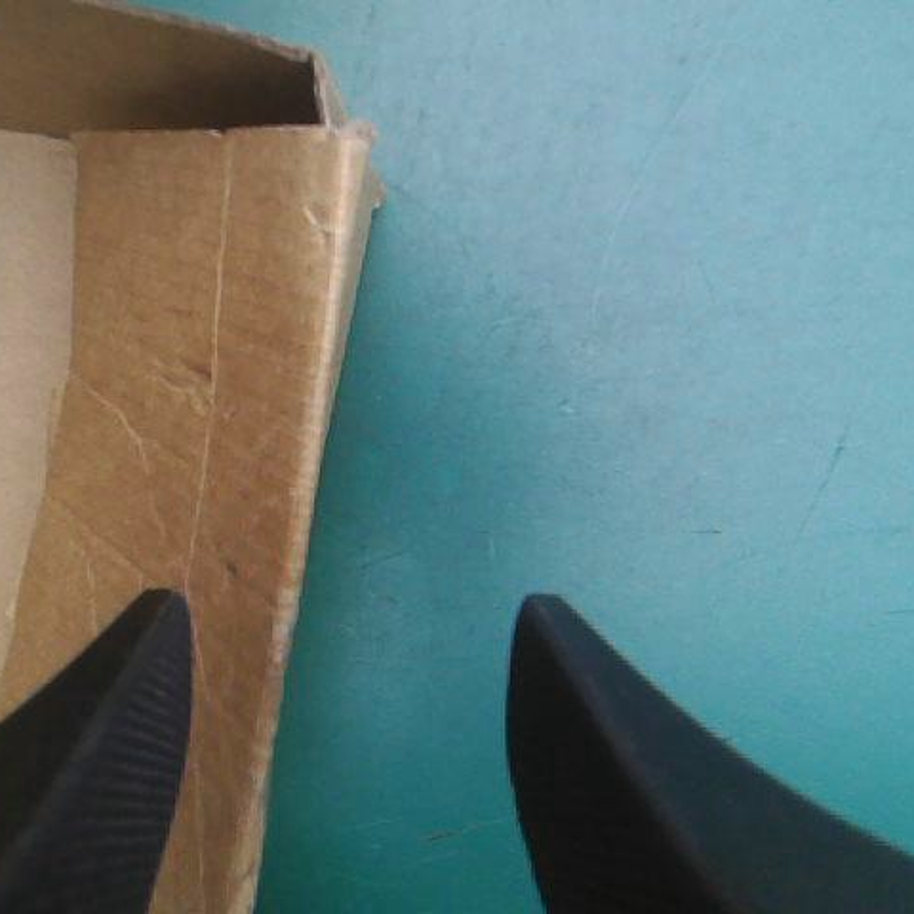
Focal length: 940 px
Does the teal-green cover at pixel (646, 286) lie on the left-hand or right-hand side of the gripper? right
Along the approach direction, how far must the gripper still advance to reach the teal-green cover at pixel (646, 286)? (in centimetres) 13.5
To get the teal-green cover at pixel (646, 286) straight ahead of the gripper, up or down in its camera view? up
